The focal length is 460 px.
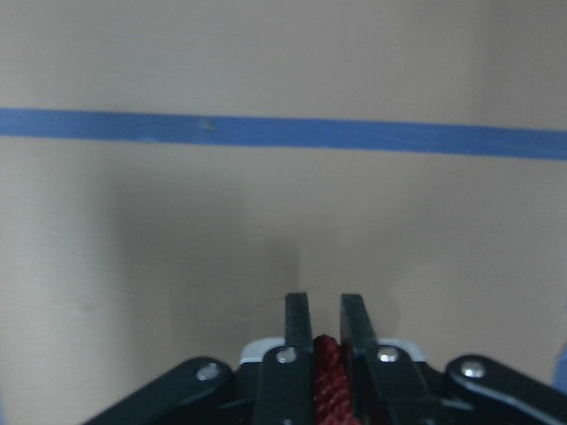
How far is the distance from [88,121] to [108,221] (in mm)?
37

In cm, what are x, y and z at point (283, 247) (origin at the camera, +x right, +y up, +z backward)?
(0.0, -1.3, -16.7)

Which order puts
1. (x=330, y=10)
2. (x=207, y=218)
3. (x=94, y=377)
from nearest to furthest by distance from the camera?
(x=330, y=10)
(x=207, y=218)
(x=94, y=377)

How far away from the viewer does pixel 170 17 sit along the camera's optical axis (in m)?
0.148

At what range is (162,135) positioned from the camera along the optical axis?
0.159 m

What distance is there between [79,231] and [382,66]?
123 mm

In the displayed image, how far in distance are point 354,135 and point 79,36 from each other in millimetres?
97

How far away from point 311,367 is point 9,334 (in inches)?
5.52

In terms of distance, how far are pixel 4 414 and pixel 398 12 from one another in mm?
225

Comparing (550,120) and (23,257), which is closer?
(550,120)

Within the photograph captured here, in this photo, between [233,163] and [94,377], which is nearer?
[233,163]

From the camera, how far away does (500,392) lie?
0.097 metres

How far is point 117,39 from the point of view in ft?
0.496

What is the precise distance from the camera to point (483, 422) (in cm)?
9.6

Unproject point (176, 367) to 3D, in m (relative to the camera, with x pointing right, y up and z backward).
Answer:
(-0.026, -0.037, -0.110)

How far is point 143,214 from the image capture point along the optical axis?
16.8 centimetres

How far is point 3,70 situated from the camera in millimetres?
157

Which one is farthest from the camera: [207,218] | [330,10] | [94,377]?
[94,377]

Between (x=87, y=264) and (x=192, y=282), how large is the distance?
41 millimetres

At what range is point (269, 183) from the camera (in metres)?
0.161

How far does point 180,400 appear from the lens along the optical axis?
97mm

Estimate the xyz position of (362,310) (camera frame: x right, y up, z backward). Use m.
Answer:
(0.025, -0.031, -0.143)
